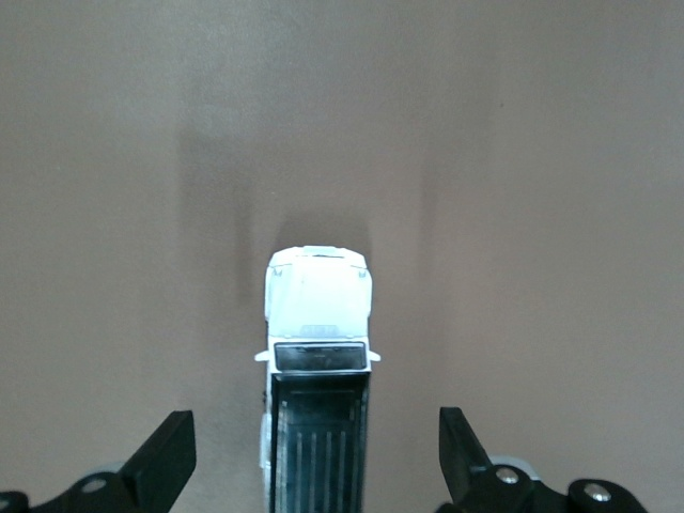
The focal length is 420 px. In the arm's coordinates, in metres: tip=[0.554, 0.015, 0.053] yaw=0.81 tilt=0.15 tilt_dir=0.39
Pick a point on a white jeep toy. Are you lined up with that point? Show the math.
White jeep toy: pixel (317, 364)
Where the gripper would land: (317, 405)
Offset right in the picture ~ 0.000 m
Offset up in the picture ~ 0.016 m
Picture right, in the arm's axes = (cos(yaw), sin(yaw)) = (cos(0.81), sin(0.81)) = (0.689, 0.724)
Picture up, in the arm's axes = (-sin(yaw), cos(yaw)) = (-0.724, 0.689)
Move = offset right * picture right + offset up * picture up = 0.000 * (0.689, 0.724) + 0.016 * (-0.724, 0.689) = (-0.012, 0.011) m
Goal = tip + move = (0.554, 0.015) + (-0.012, 0.011) = (0.542, 0.026) m
Distance to move = sqrt((-0.012)**2 + 0.011**2) = 0.016 m
Lined up (within 0.02 m)? 0.016 < 0.02, so yes
